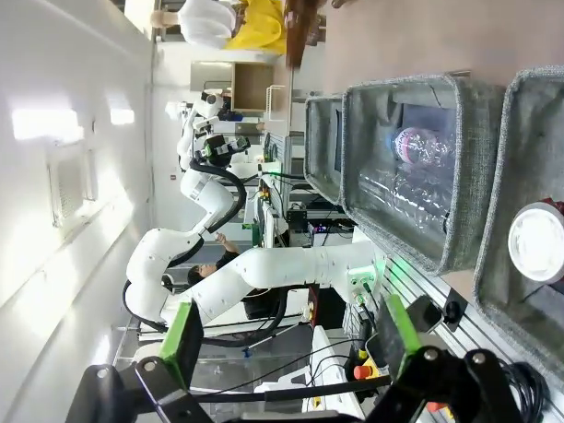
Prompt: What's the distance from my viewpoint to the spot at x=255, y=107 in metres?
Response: 2.51 meters, roughly.

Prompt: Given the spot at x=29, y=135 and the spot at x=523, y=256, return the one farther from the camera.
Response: Farther: the spot at x=29, y=135

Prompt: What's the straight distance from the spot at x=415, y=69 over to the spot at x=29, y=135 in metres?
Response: approx 2.46 meters

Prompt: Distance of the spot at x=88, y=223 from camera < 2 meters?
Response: no

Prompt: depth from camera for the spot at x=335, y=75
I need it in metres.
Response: 0.87 meters or so.

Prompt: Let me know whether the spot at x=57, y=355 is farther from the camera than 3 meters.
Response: no

